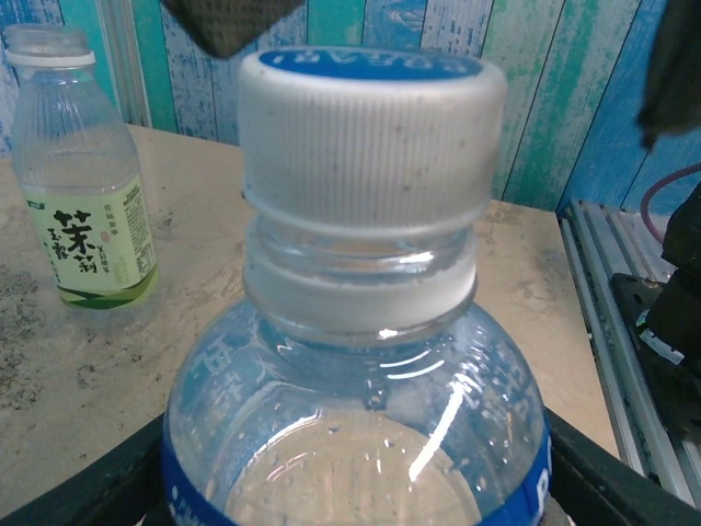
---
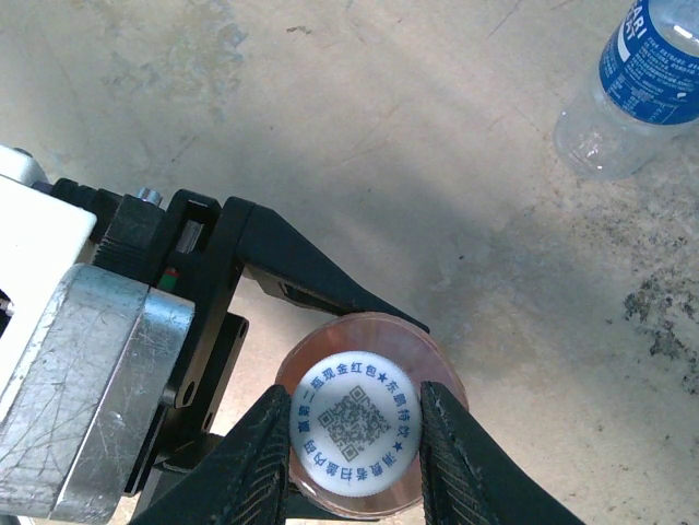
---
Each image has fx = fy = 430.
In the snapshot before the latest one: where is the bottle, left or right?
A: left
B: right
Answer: A
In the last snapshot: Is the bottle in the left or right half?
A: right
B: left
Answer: A
